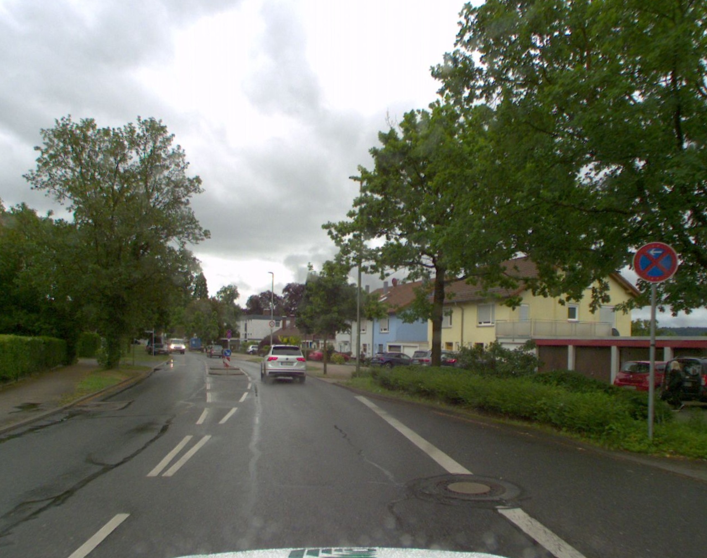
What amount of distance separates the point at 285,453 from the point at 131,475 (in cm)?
211

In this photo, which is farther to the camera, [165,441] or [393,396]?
[393,396]

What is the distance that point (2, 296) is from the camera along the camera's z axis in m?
32.5

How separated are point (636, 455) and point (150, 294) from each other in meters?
27.5

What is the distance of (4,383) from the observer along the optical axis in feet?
58.1

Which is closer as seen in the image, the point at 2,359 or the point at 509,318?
the point at 2,359

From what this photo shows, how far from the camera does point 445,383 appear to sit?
1257cm

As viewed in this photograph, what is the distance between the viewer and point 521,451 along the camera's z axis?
7640mm

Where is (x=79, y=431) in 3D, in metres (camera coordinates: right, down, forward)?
(-5.03, 2.75, 9.30)

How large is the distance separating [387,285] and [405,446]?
169 ft

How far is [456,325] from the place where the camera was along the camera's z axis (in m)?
40.3

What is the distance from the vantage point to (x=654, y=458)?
723cm

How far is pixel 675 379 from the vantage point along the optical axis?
1706 cm

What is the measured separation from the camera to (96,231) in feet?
79.9

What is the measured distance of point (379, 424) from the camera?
1016cm

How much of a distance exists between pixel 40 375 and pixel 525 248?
70.7ft

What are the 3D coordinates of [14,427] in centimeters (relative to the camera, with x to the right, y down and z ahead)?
(-652, 280, 971)

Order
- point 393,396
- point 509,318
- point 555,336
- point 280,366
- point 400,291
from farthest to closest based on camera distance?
1. point 400,291
2. point 509,318
3. point 555,336
4. point 280,366
5. point 393,396

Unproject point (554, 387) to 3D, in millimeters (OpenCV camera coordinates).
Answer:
(3616, 1954, 9764)

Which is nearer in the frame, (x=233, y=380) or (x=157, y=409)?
(x=157, y=409)

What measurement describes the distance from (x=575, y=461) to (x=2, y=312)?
115 feet

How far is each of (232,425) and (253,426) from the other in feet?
1.39

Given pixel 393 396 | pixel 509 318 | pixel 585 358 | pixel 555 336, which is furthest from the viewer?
pixel 509 318
